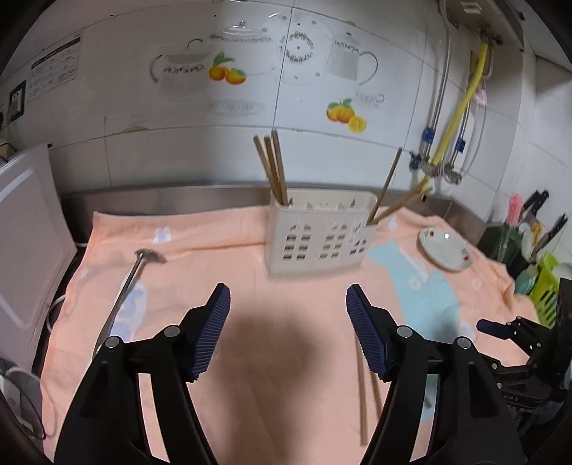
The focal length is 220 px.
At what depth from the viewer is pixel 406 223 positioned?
0.560 metres

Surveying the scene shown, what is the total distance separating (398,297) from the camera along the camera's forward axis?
1.225ft

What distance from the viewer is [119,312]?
0.237 metres

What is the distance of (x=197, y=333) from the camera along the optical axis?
0.073 meters

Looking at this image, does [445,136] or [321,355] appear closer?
[321,355]

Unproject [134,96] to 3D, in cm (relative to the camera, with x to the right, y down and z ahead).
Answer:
(-26.8, -23.5, 25.8)

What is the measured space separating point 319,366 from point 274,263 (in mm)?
175

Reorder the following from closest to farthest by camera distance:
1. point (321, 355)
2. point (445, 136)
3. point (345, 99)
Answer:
point (321, 355)
point (345, 99)
point (445, 136)

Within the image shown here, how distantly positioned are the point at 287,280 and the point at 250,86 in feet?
1.139

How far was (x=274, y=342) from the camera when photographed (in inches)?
10.76

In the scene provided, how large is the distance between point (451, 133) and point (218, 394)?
0.721 m

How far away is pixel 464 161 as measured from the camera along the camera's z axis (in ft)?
1.781

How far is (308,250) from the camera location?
347 mm

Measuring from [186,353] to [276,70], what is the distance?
16.05 inches

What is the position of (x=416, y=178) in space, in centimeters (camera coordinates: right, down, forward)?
(36.4, -15.0, 53.7)

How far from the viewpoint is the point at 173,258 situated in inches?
14.23

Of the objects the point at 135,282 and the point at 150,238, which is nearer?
the point at 135,282

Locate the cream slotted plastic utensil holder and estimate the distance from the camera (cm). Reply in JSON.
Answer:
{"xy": [320, 233], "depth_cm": 32.9}
